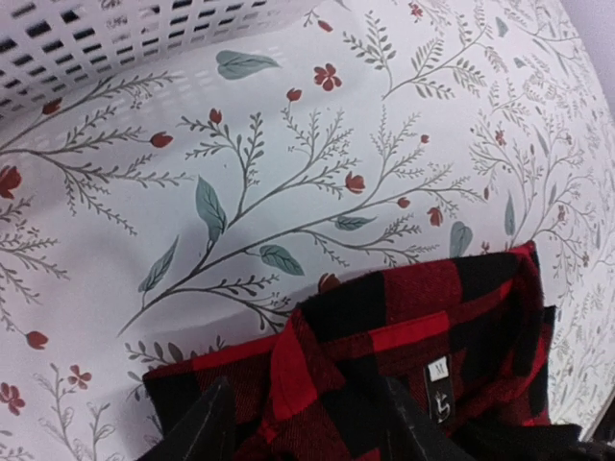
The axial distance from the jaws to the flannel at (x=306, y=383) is 0.4 inches.
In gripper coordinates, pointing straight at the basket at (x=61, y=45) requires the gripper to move up.
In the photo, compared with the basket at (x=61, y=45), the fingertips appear lower.
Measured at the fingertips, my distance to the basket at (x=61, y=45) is 5.2 inches.
